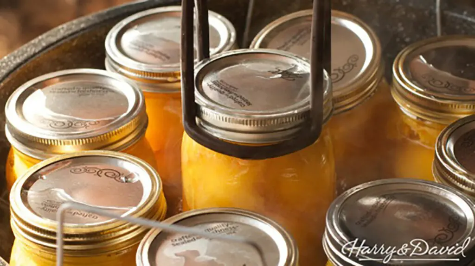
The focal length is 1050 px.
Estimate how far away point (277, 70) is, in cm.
55.0
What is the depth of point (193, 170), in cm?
54.8
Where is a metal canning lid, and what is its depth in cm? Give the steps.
Location: (219, 249)
Edges: (140, 243), (292, 239)
Size in pixels = sqrt((292 - 140)^2 + (243 - 239)^2) = 152 px
Physical size ≈ 7.0 cm
Distance from the camera = focal length * physical size / size in pixels = 1050 * 7.0 / 152 = 48.4 cm
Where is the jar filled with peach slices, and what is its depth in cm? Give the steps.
Location: (161, 79)
Edges: (157, 8), (170, 214)
Size in pixels = sqrt((170 - 157)^2 + (214 - 8)^2) = 206 px
Physical size ≈ 12.7 cm
Distance from the camera = focal length * physical size / size in pixels = 1050 * 12.7 / 206 = 64.7 cm
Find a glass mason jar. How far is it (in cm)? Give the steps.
Location: (261, 121)
Edges: (231, 53), (301, 265)
Size in pixels = sqrt((301 - 231)^2 + (265 - 53)^2) = 223 px
Physical size ≈ 11.4 cm
Distance from the camera = focal length * physical size / size in pixels = 1050 * 11.4 / 223 = 53.7 cm
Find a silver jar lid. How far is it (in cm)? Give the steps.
Location: (86, 190)
Edges: (11, 207), (161, 190)
Size in pixels = sqrt((161 - 11)^2 + (207 - 190)^2) = 151 px
Physical size ≈ 7.6 cm
Distance from the camera = focal length * physical size / size in pixels = 1050 * 7.6 / 151 = 52.8 cm
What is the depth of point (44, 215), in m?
0.51
